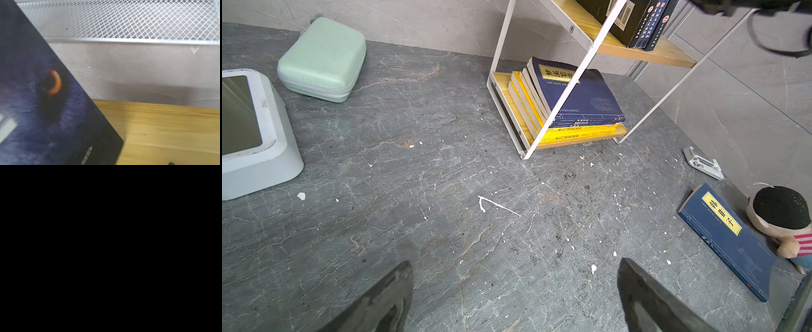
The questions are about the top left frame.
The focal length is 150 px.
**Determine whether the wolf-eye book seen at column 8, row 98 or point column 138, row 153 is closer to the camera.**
wolf-eye book seen at column 8, row 98

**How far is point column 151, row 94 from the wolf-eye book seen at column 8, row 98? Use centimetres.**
34.6

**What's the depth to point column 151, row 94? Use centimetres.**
40.3

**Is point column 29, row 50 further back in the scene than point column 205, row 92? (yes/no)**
No

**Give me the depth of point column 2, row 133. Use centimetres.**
10.0

